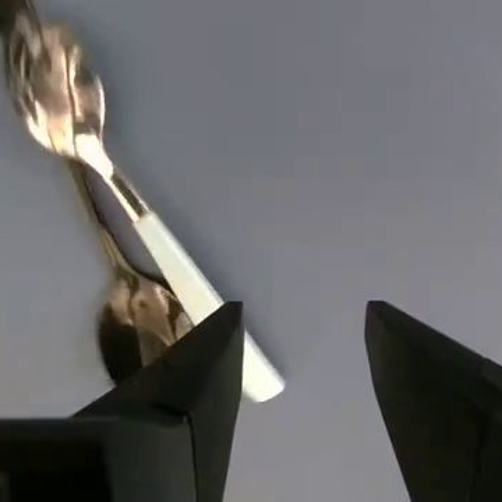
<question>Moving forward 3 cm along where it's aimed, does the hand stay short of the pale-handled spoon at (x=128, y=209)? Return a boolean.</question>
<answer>true</answer>
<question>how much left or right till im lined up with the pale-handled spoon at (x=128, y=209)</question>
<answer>left: 6 cm</answer>
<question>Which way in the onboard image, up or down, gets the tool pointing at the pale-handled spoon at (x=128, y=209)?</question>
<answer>up</answer>
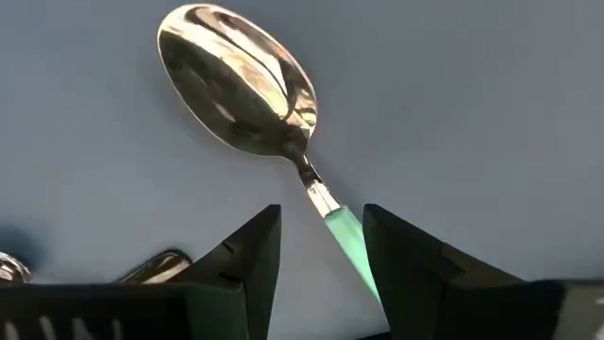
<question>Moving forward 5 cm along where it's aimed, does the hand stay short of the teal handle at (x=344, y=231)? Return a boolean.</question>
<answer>false</answer>
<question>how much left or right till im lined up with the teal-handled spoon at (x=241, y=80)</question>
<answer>left: 3 cm</answer>
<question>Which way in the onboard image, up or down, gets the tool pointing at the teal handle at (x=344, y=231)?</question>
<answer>down</answer>
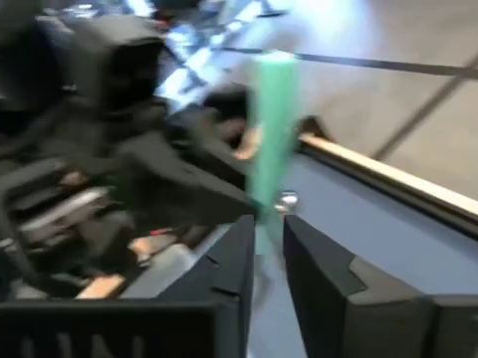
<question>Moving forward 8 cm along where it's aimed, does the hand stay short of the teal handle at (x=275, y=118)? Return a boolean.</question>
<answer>false</answer>
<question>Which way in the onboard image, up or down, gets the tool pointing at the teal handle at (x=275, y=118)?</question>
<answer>up</answer>
